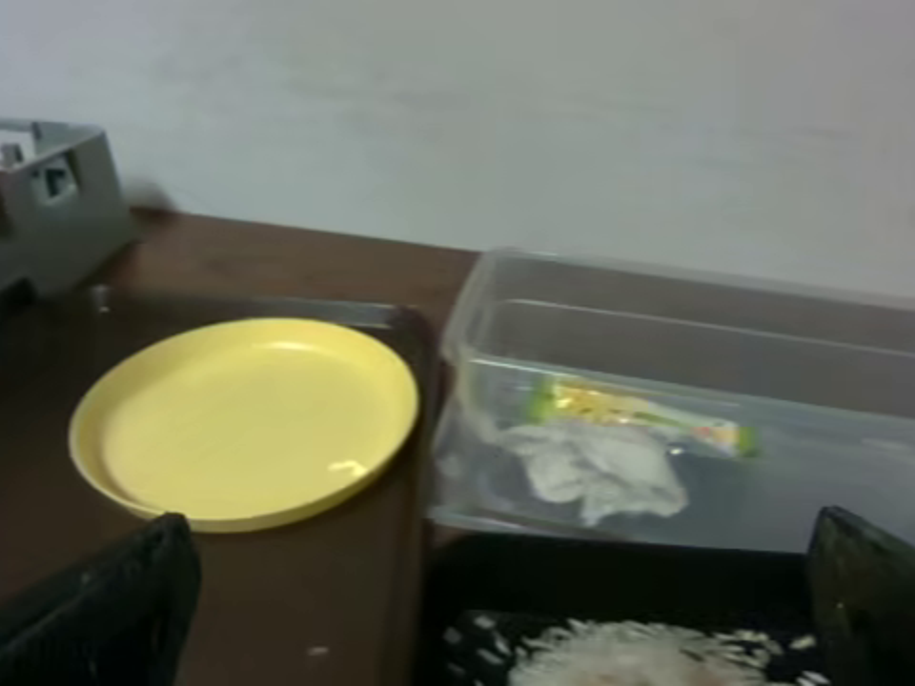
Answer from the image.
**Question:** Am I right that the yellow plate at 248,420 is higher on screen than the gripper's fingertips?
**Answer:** yes

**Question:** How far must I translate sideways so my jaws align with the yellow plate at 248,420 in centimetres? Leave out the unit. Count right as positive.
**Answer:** -14.5

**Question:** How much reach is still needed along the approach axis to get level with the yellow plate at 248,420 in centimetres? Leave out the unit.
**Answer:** 24.2

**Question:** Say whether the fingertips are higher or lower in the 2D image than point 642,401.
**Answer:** lower

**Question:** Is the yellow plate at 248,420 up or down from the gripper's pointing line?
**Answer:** down

